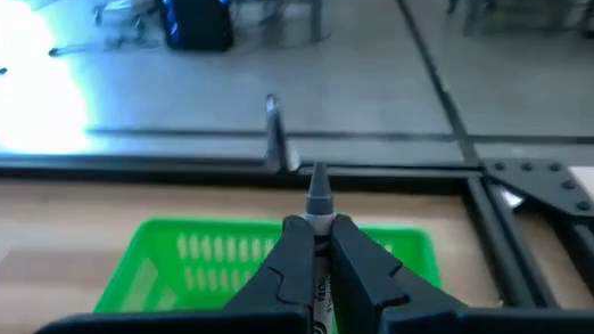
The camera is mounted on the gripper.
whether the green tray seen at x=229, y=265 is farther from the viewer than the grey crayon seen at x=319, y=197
yep
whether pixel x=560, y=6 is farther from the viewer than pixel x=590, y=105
yep
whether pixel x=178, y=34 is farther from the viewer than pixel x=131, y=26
nope
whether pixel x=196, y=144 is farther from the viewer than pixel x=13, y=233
yep
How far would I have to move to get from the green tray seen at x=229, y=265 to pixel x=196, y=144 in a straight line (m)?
~1.78 meters
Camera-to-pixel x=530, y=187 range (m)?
~0.26 meters
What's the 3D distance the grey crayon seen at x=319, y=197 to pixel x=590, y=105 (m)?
~2.61 meters
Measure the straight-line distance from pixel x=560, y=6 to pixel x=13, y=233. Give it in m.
~3.87 meters
